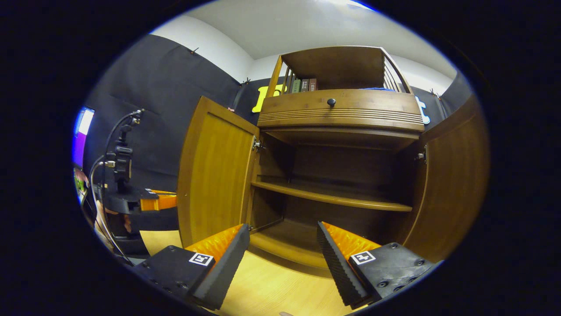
### What depth does the camera see the brown wooden shoe cabinet seen at (337, 175) at? Tell me briefly.
Roughly 26.1 in.

### depth of the point at (174, 172)
Tell me briefly.
Looks like 29.2 in.

### Along the viewing direction, how far away is the point at (366, 152)? Tell me briefly.
Looks like 24.3 in.

